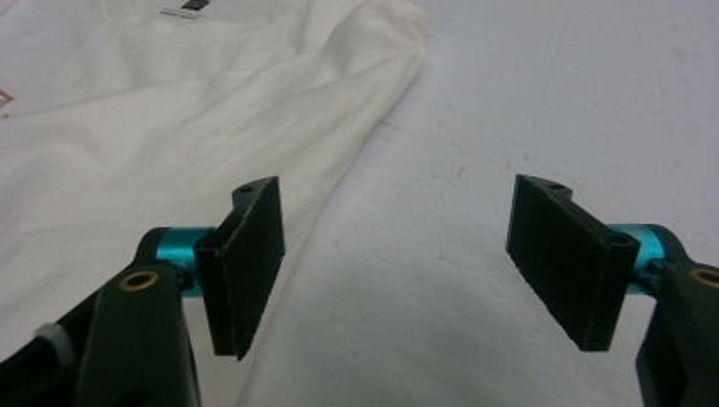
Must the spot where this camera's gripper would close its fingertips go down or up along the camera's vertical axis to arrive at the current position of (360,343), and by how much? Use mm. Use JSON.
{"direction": "down", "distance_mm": 36}

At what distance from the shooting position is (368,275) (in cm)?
12.6

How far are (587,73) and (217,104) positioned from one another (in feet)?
0.64

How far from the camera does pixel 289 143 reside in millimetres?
165

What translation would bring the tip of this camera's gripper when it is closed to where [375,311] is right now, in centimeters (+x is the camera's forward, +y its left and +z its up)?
(0.7, 0.4, -2.8)

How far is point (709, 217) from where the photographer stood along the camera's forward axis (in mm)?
136

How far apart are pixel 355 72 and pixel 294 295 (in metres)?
0.13

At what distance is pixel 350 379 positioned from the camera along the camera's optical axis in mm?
107

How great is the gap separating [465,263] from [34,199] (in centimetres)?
17.2

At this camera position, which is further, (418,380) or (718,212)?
(718,212)

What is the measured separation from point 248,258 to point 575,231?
0.07 meters

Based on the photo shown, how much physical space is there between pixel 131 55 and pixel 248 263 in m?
0.21

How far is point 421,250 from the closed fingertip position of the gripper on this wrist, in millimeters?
26

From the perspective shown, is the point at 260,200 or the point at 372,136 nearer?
the point at 260,200

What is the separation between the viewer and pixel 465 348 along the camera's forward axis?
111mm

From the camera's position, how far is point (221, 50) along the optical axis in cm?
21.9

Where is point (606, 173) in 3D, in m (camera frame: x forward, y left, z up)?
(0.152, -0.102, 0.012)

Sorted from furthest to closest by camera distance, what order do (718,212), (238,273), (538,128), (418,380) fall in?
(538,128) > (718,212) > (418,380) > (238,273)

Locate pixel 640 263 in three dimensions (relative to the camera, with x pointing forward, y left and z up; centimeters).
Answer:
(7.1, -5.4, -1.2)

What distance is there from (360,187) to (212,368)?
8.1 centimetres

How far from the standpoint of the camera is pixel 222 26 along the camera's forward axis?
0.772ft

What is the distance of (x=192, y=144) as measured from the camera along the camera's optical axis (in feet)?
0.55

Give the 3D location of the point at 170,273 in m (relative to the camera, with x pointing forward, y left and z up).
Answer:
(0.066, 0.034, -0.013)

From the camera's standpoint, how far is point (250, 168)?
0.16m

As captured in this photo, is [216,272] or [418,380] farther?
[418,380]

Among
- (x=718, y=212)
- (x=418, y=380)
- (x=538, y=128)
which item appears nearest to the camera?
(x=418, y=380)

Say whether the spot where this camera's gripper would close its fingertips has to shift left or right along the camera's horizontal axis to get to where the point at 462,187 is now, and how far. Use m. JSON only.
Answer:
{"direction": "right", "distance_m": 0.033}
